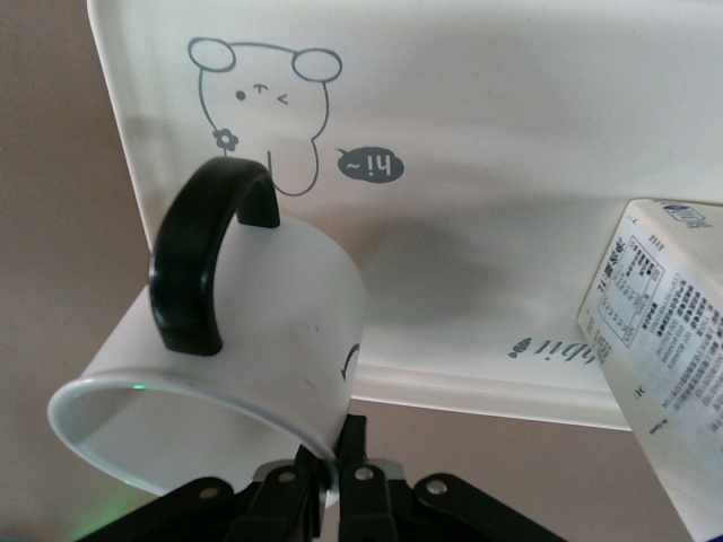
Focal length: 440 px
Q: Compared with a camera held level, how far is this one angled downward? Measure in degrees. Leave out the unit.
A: 55
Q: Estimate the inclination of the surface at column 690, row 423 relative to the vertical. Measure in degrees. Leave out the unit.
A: 6
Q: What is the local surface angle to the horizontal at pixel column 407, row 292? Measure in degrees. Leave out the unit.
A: 1
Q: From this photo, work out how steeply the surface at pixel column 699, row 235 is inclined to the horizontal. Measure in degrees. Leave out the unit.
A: 88
